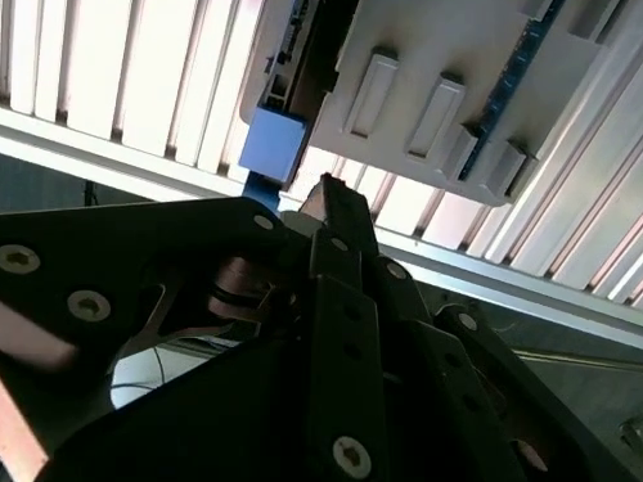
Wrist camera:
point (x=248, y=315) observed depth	115 millimeters.
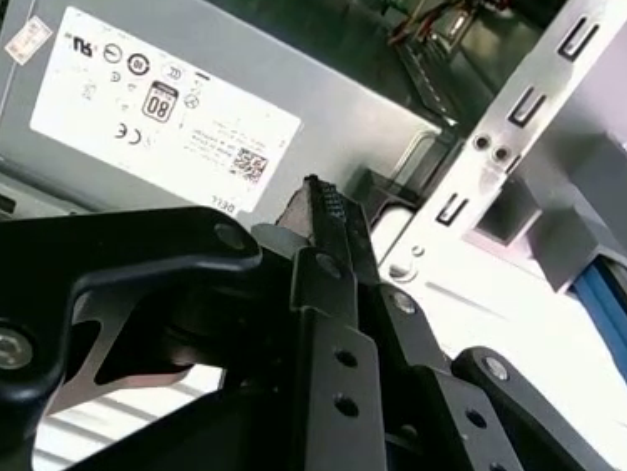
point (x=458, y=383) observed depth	100 millimeters.
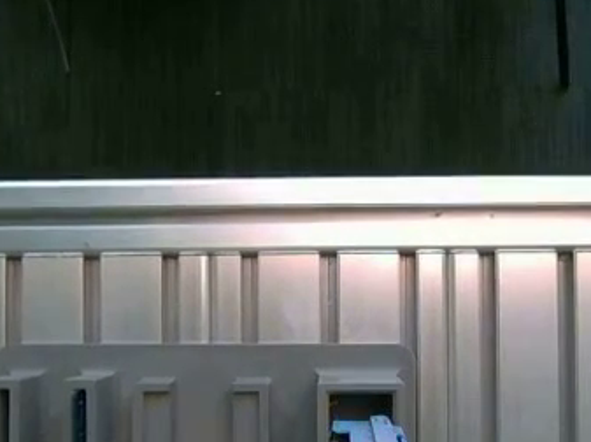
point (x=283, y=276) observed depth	348 millimeters.
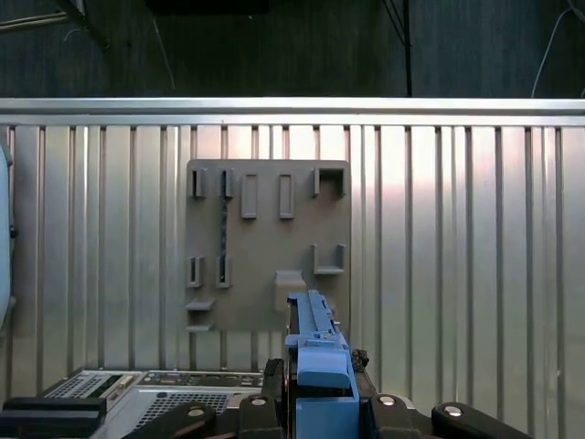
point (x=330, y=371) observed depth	120 millimeters.
